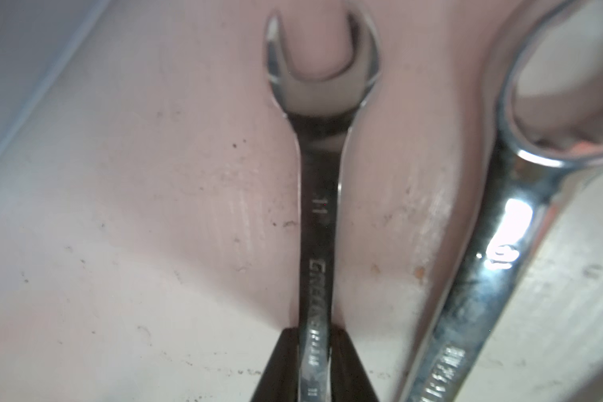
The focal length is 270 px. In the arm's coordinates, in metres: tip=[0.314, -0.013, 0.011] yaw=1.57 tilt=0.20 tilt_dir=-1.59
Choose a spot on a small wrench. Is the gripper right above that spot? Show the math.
Small wrench: pixel (319, 105)
Where the gripper would land: (312, 345)
Error right in the image ≈ 0.002 m
Error up in the image ≈ 0.078 m
Image right, in the arm's axes = (cos(yaw), sin(yaw)) = (cos(1.57), sin(1.57)) = (0.001, 1.000)
Image up, in the arm's axes = (-sin(yaw), cos(yaw)) = (-1.000, 0.001)
Move = error right * image right + error up * image up = 0.002 * (0.001, 1.000) + 0.078 * (-1.000, 0.001) = (-0.078, 0.002) m
New position = tip + move = (0.314, -0.013) + (-0.078, 0.002) = (0.236, -0.011) m
Distance to move = sqrt((-0.078)^2 + 0.002^2) = 0.078 m
Lined up (within 0.02 m)? 0.078 >= 0.02, so no
